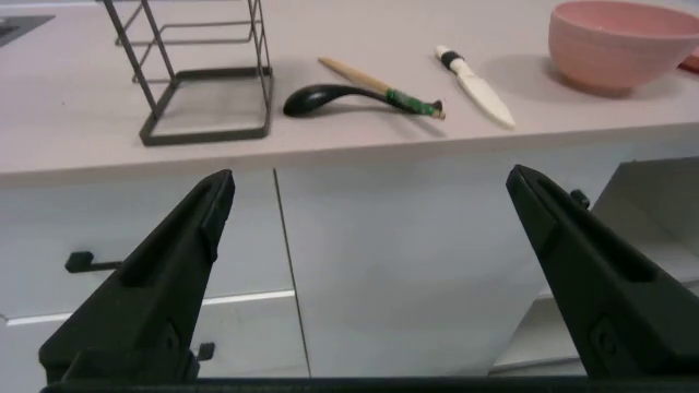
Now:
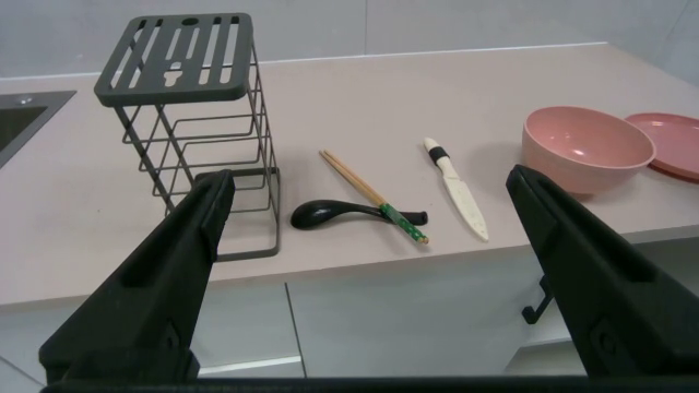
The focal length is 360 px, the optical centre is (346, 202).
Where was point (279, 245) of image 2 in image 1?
[268, 127]
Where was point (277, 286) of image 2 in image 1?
[265, 173]
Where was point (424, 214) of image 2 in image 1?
[438, 103]
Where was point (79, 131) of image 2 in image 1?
[53, 44]
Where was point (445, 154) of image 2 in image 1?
[458, 56]
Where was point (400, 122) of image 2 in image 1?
[408, 38]
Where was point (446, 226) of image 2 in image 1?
[463, 116]
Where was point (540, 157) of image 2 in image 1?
[572, 43]
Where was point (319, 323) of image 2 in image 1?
[315, 239]
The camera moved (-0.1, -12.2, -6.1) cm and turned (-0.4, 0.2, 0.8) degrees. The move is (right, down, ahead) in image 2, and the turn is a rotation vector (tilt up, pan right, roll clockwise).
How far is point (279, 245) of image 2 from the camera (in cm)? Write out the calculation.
Match in image 1: (268, 127)
Lens distortion: small
Corrected for the turn = (268, 127) rotated by (0.4, -0.2, -0.8) degrees = (266, 125)
Parallax in y = 125 - 245 = -120 px
Pixels from centre = 125 - 202 = -77 px
Depth = (focal length × move down - pixels from centre × move ahead) / parallax = (360 × (-12.2) - (-77) × (-6.1)) / (-120) = (-4392 - 469.7) / (-120) = -4861.7 / (-120) = 40.5 cm
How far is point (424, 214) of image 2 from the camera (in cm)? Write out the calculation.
Match in image 1: (438, 103)
Lens distortion: small
Corrected for the turn = (438, 103) rotated by (0.4, -0.2, -0.8) degrees = (435, 99)
Parallax in y = 99 - 214 = -115 px
Pixels from centre = 99 - 202 = -103 px
Depth = (focal length × move down - pixels from centre × move ahead) / parallax = (360 × (-12.2) - (-103) × (-6.1)) / (-115) = (-4392 - 628.3) / (-115) = -5020.3 / (-115) = 43.7 cm
